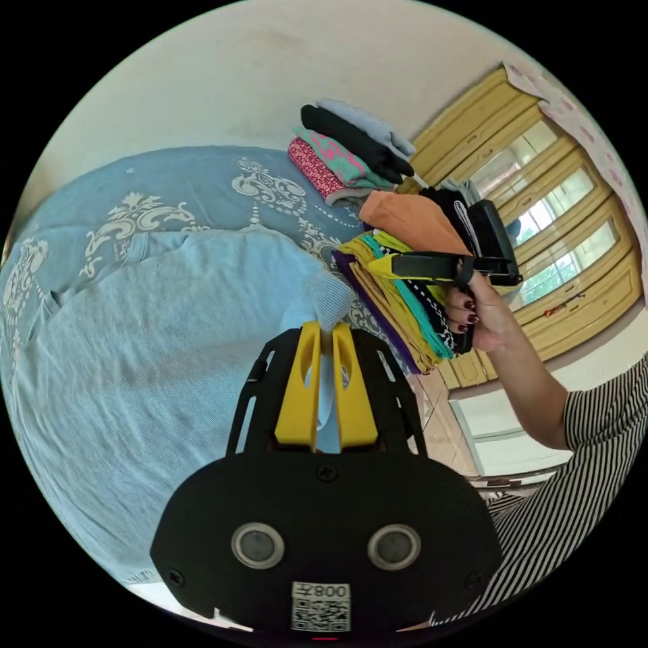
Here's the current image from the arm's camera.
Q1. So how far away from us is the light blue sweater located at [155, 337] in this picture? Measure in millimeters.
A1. around 218 mm

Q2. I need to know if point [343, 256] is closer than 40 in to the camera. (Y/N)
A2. Y

